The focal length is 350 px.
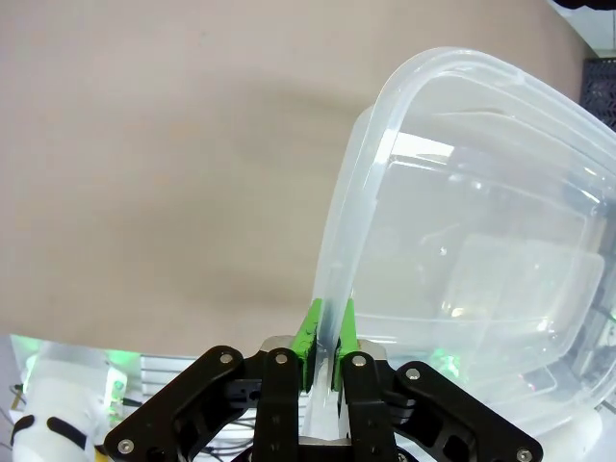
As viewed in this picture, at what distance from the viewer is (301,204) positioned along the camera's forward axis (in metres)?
0.358

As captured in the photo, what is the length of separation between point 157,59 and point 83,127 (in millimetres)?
93

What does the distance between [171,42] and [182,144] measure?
0.322 ft

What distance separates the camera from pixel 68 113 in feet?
0.841

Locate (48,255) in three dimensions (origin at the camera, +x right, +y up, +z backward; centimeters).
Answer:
(-26.6, -2.0, -28.8)

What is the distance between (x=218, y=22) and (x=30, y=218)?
266mm

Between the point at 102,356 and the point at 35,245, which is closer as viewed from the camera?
the point at 35,245

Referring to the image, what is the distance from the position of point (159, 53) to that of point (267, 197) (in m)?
0.177

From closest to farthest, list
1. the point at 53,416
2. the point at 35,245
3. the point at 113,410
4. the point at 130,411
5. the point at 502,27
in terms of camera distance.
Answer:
the point at 35,245 < the point at 53,416 < the point at 502,27 < the point at 113,410 < the point at 130,411

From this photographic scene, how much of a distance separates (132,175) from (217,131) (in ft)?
0.297

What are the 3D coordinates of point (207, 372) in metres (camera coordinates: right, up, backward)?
(-0.031, -0.042, -0.099)

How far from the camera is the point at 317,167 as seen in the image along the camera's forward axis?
1.151 ft

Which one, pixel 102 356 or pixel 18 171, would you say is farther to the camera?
pixel 102 356

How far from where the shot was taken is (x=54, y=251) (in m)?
0.289

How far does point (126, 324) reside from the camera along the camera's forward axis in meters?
0.337

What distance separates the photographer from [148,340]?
0.350m

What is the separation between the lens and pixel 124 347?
0.344 metres

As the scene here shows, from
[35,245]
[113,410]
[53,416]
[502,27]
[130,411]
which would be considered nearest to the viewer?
[35,245]

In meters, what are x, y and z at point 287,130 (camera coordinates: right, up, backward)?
(-0.020, 0.103, -0.329)

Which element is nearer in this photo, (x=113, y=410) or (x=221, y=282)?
(x=221, y=282)

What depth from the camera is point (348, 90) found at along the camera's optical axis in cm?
33.4

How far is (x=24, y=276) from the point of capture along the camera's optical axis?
0.928ft

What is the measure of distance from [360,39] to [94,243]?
1.111ft
